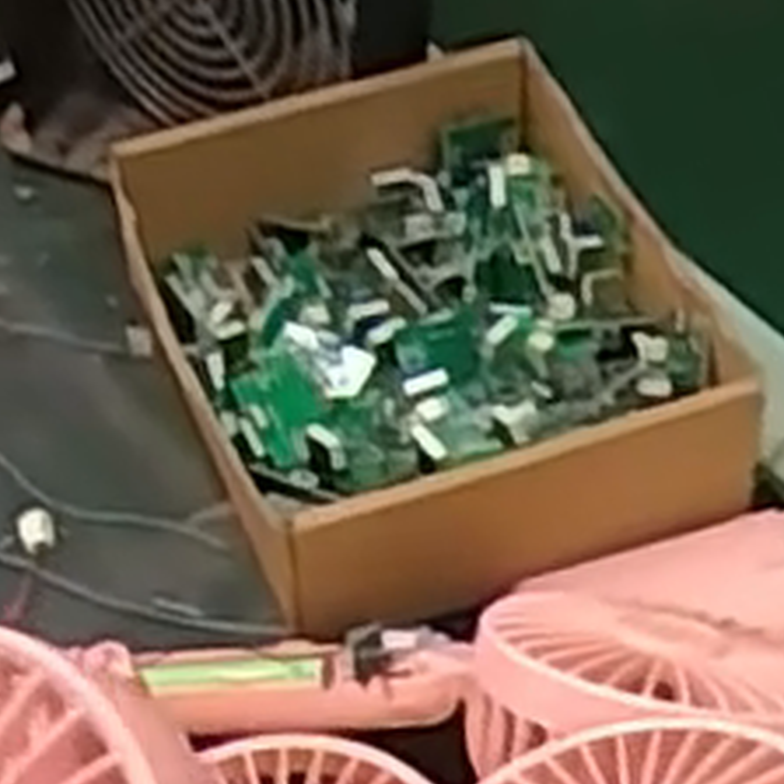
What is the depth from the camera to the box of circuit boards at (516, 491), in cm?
61.0
